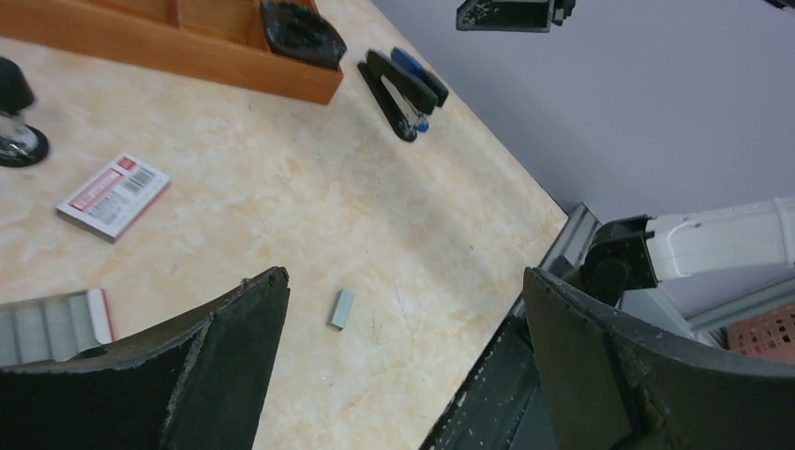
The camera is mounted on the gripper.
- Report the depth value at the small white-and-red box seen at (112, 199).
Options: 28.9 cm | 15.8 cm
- 28.9 cm
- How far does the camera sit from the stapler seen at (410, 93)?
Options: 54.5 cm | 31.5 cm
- 54.5 cm
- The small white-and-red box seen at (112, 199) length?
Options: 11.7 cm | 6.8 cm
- 6.8 cm
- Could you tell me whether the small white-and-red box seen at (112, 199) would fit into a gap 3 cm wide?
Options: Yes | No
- No
